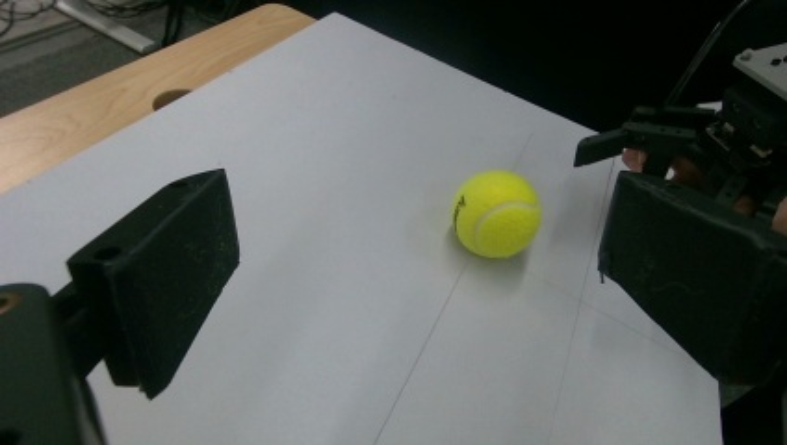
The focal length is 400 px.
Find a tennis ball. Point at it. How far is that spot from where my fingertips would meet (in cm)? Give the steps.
Where the fingertips would meet: at (410, 205), depth: about 10.8 cm
Tennis ball: at (496, 199), depth: about 28.3 cm
Ahead = object depth - fingertip depth = 28.3 - 10.8 = 17.5 cm
Right of the fingertips: about 6.8 cm
Down from the fingertips: about -1.2 cm
Distance = sqrt(ahead^2 + right^2 + down^2) = sqrt(17.5^2 + 6.8^2 + (-1.2)^2) = 18.8 cm
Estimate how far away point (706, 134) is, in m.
0.291
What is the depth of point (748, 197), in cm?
26.4
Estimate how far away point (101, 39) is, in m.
1.515
